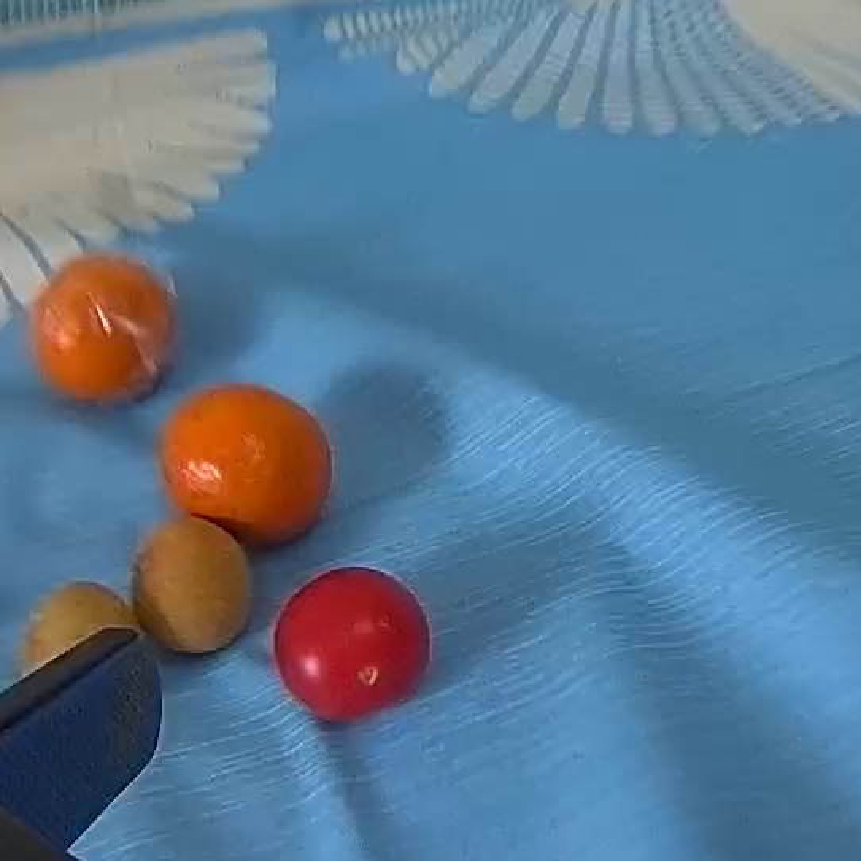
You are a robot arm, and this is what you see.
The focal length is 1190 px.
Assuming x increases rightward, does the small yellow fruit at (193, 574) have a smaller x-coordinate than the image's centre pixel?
Yes.
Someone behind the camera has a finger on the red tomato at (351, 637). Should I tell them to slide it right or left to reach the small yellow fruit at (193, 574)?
Left.
